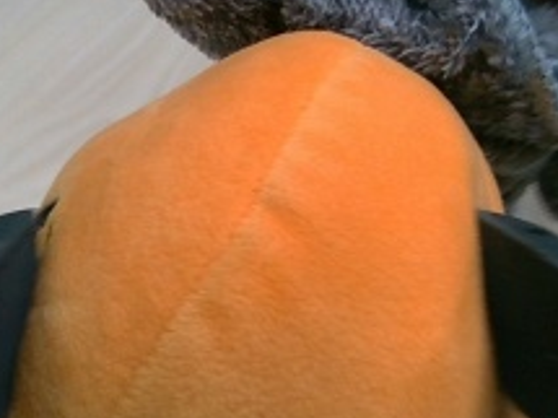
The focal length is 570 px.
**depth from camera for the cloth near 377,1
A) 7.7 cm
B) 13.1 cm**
B

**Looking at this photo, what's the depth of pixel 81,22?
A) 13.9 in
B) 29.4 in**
A

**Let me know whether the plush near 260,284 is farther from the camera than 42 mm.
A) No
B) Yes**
B

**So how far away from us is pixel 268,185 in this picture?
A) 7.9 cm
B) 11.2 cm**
A

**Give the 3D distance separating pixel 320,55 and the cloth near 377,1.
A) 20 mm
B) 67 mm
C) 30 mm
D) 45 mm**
D

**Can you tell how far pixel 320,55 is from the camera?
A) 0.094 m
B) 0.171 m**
A

